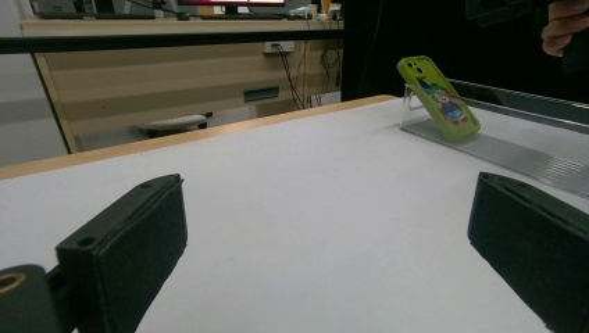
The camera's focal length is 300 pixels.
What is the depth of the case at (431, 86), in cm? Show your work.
Actual size ~ 15.2 cm
Opposite edges: (411, 57), (467, 136)
Apparent size = sqrt((467 - 411)**2 + (136 - 57)**2) = 97 px
Depth = focal length * actual size / apparent size = 300 * 15.2 / 97 = 47.0 cm
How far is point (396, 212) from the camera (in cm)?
28.7
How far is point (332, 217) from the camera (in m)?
0.281
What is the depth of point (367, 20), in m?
1.429
